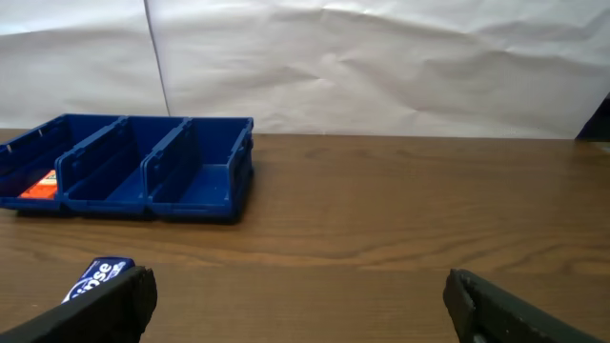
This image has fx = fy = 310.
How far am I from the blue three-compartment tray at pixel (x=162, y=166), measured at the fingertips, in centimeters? Measured at the fingertips, my distance to the blue three-compartment tray at pixel (x=162, y=166) is 33 centimeters.
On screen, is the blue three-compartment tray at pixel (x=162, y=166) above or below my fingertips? The blue three-compartment tray at pixel (x=162, y=166) appears above the fingertips in the photo.
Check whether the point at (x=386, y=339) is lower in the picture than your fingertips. Yes.
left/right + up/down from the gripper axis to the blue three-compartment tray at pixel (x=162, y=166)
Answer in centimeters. Aligning the claw with the blue three-compartment tray at pixel (x=162, y=166) in the end effector's frame takes 18 centimeters left and 10 centimeters down.
